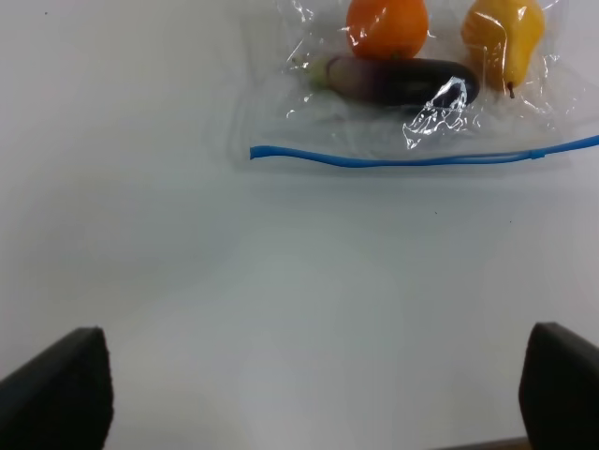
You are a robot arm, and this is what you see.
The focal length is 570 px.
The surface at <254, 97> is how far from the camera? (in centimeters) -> 57.2 centimeters.
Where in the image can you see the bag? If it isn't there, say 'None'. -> <373, 130>
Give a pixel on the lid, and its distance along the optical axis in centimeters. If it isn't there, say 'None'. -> None
